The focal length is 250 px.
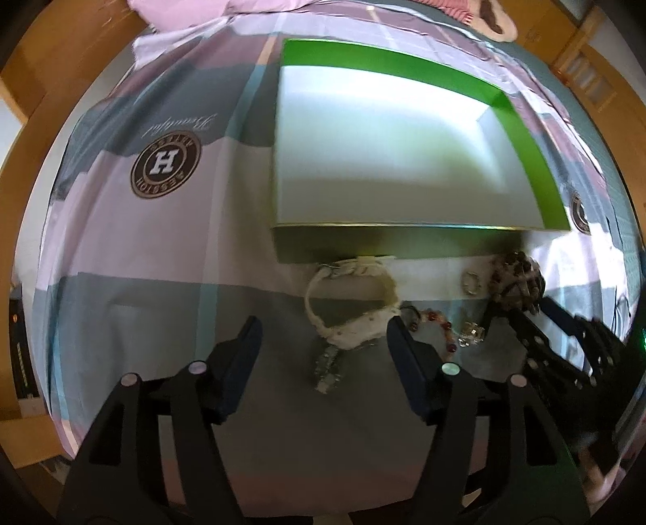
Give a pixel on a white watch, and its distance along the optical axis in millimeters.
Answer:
(350, 307), 182 millimeters

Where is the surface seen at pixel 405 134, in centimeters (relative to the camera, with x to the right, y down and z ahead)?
(9.1, -13.4, 23.8)

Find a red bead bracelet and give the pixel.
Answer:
(435, 318)

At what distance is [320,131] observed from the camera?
22.4cm

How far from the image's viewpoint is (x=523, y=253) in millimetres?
196

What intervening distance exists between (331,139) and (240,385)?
0.22 m

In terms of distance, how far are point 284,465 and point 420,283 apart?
0.19 metres

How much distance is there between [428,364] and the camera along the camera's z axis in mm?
77

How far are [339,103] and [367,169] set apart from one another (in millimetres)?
96

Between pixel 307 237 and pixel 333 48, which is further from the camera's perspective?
pixel 333 48

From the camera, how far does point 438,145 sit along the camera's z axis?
24.1 centimetres

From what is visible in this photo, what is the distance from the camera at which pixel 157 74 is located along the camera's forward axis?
0.20 metres

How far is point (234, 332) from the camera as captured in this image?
0.17 m

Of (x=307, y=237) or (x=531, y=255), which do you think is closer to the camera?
(x=307, y=237)

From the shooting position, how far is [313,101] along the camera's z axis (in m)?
0.24

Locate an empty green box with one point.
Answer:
(524,134)

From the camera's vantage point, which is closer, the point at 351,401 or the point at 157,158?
the point at 351,401

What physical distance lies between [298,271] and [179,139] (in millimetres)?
187

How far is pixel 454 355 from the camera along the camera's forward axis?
18.1cm

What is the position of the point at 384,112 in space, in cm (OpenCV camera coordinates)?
(7.1, -16.6, 24.4)

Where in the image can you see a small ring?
[471, 282]
